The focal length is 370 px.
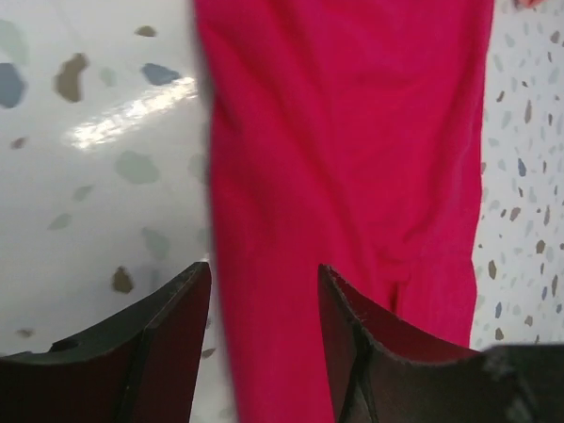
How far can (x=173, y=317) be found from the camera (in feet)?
0.308

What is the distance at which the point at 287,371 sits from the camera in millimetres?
210

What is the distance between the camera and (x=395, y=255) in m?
0.245

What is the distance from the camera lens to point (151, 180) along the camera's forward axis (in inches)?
6.42

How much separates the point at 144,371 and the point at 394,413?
1.90 inches

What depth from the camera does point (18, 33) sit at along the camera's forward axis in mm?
132

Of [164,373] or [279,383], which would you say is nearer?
[164,373]

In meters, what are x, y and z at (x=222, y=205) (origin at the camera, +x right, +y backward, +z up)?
(-0.028, -0.171, 0.003)

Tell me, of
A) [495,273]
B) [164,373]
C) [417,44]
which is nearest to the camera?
[164,373]

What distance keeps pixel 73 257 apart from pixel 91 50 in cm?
8.4

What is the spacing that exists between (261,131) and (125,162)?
0.065 meters

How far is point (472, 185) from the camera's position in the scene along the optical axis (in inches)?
11.39

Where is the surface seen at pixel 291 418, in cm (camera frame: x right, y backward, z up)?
(0.5, -21.5, -12.2)

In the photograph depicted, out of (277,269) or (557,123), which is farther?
(557,123)

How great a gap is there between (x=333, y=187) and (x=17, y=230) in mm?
150

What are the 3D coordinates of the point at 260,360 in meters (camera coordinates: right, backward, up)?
(-0.012, -0.198, -0.080)

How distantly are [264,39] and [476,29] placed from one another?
0.184m

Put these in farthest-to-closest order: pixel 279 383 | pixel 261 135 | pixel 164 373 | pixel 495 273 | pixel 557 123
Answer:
1. pixel 557 123
2. pixel 495 273
3. pixel 279 383
4. pixel 261 135
5. pixel 164 373

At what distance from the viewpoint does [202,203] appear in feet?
0.582

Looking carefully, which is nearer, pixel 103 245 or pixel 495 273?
pixel 103 245

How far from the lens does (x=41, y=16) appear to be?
0.135m

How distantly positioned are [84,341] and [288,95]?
0.144 meters

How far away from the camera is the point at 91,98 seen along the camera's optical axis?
14.7cm
